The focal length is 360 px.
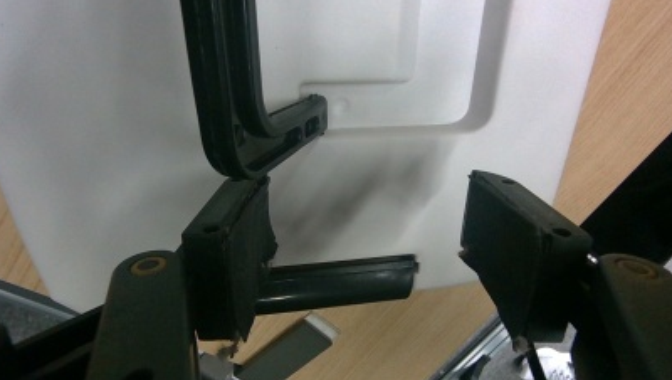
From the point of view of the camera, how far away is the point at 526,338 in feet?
0.25

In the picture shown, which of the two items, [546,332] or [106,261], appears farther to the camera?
[106,261]

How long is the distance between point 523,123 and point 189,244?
11.1 cm

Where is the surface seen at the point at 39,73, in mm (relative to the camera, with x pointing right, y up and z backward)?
(-76, 30, -91)

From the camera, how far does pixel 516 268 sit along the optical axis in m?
0.08

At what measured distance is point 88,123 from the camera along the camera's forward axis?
0.10m

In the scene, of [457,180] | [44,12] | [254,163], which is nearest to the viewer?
[254,163]

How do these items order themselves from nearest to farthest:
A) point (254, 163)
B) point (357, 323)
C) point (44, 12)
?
point (254, 163)
point (44, 12)
point (357, 323)

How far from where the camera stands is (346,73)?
0.11m

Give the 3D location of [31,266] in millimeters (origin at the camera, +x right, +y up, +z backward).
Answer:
(-112, -28, -131)

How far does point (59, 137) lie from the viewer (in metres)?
0.10

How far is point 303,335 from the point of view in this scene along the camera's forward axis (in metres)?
0.17

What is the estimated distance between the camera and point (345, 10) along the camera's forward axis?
0.10 metres

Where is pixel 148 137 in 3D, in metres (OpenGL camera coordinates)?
(-0.053, 0.015, -0.102)

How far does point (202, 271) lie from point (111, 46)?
6.6 cm

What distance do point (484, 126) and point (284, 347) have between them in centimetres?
12.7

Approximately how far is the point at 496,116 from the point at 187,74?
0.10 meters

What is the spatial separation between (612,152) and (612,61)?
41 mm

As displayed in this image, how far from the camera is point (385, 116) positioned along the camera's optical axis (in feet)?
0.38

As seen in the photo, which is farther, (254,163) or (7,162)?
(7,162)

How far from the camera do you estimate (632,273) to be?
64mm

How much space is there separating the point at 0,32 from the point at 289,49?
0.229ft
